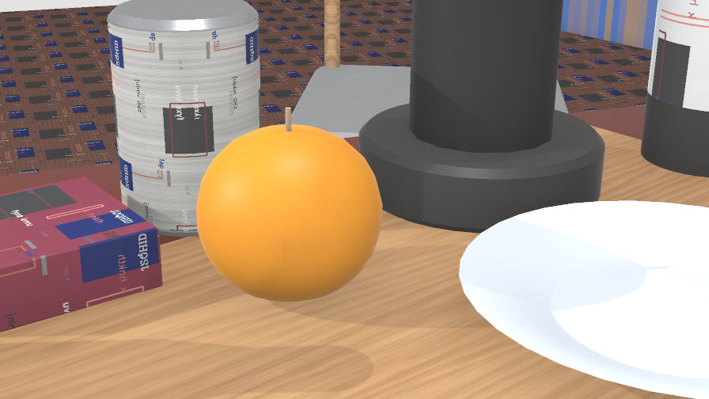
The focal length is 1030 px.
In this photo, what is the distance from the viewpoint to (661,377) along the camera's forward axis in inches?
14.96

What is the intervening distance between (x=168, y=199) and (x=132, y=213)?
0.039 metres

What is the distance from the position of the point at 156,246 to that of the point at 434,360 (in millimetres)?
137

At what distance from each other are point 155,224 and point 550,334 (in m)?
0.212

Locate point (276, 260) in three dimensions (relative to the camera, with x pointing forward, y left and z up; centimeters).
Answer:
(41.6, 3.2, -2.4)

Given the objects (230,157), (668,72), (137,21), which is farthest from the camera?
(668,72)

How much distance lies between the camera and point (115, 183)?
0.592 meters

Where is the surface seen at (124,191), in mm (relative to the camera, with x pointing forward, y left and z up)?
(526, 118, 4)

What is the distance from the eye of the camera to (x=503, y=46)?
0.517 metres

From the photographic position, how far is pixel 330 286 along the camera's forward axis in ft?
1.425

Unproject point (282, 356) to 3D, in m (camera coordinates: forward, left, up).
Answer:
(0.410, 0.029, -0.063)

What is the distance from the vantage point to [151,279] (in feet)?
1.516

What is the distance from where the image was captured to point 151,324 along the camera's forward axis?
1.422 feet

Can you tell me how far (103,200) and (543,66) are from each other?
0.758 feet

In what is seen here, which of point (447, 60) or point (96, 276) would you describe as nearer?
point (96, 276)

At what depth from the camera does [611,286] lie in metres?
0.461

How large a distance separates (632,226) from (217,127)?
20.8 centimetres

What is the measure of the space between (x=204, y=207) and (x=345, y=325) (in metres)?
0.077

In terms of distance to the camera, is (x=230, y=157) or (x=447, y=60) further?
(x=447, y=60)

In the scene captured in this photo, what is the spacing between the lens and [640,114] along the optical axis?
72.8 cm

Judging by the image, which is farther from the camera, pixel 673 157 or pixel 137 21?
pixel 673 157

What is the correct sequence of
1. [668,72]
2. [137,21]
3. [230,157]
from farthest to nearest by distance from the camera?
[668,72], [137,21], [230,157]

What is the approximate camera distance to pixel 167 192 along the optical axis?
50.7 cm
